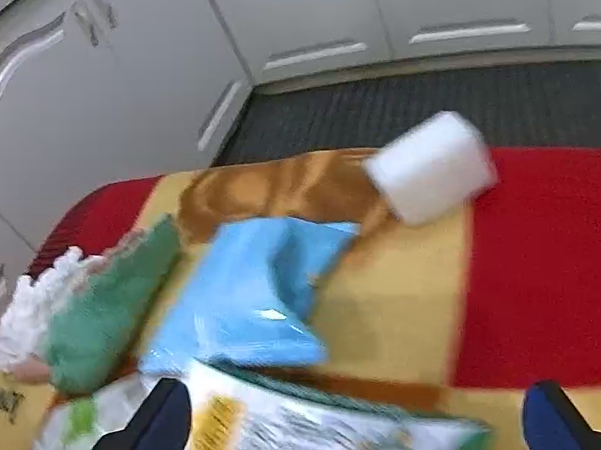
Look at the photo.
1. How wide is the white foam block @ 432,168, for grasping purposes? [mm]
60mm
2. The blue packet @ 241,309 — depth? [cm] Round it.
20cm
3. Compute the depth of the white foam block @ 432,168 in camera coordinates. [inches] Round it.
9in
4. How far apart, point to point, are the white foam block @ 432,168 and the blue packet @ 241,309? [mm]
117mm
